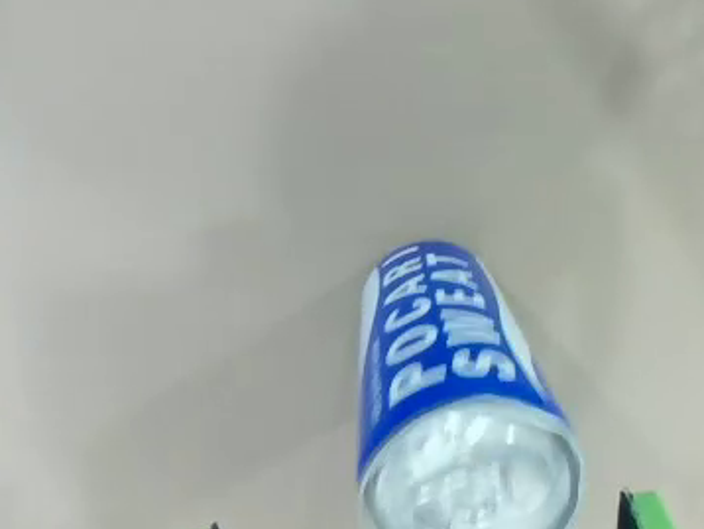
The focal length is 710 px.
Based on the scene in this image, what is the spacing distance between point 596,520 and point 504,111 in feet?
0.628

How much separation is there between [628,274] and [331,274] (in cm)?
11.7

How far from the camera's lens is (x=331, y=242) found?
0.877ft

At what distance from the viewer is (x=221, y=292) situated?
27.4 cm

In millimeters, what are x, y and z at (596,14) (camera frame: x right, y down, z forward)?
(87, -91, 237)

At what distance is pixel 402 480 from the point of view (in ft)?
0.467

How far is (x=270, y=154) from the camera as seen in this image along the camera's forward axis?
0.844 feet

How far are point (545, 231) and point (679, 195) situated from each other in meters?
0.056

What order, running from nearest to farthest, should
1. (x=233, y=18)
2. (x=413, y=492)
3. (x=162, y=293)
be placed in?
(x=413, y=492)
(x=233, y=18)
(x=162, y=293)

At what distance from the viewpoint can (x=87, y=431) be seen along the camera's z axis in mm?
296

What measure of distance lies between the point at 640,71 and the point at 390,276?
12.0 centimetres

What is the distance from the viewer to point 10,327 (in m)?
0.282

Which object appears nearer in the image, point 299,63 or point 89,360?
point 299,63

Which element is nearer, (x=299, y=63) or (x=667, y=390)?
(x=299, y=63)

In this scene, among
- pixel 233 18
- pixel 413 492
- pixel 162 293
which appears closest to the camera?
pixel 413 492

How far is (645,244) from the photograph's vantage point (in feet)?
0.865

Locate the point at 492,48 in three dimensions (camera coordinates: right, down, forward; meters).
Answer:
(0.049, -0.077, 0.243)

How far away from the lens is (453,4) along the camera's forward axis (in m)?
0.238

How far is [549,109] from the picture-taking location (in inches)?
9.81

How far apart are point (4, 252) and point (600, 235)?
23.9 cm

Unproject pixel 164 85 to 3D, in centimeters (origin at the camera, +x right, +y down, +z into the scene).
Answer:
(-6.9, -6.5, 25.0)

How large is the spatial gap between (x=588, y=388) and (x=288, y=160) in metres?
0.153
